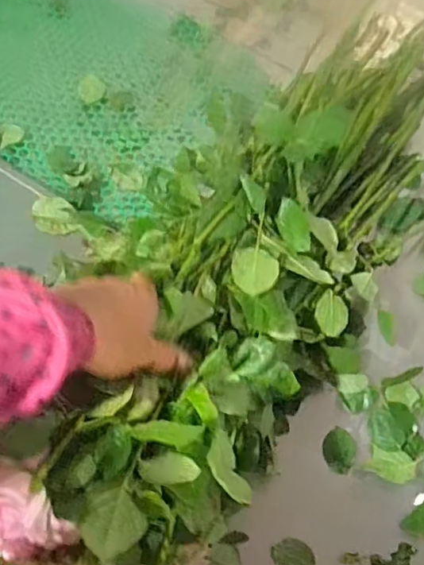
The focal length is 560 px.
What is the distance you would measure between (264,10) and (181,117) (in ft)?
0.752

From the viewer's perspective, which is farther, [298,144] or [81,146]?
[81,146]

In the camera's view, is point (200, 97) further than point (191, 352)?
Yes

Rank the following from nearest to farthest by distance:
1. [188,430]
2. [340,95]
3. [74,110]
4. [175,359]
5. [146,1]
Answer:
1. [188,430]
2. [175,359]
3. [340,95]
4. [74,110]
5. [146,1]

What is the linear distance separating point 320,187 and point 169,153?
21.7 centimetres

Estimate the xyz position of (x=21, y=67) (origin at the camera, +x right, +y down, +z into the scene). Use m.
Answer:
(-0.263, -0.292, 0.813)

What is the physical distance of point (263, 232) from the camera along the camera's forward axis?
1.860 feet

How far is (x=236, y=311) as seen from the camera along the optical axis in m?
0.516

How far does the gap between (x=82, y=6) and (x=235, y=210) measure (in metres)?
0.496

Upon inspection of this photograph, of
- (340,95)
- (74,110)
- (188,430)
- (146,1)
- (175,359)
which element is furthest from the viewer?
(146,1)

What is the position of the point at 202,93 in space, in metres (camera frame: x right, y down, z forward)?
(-0.012, -0.251, 0.793)

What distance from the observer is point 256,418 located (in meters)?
0.530

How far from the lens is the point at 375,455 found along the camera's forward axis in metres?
0.588

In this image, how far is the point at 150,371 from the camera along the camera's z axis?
0.456 meters

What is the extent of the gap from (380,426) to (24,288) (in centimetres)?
41.6

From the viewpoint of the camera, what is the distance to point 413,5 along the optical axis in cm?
84.6

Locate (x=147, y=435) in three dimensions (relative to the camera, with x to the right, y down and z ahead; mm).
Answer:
(-46, 109, 389)

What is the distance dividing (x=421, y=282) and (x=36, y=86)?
56.9 centimetres

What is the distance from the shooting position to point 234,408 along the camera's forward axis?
50.1cm

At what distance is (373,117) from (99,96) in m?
0.364

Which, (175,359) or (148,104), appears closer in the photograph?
(175,359)

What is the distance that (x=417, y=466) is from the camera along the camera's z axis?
22.67 inches

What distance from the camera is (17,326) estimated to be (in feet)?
1.176
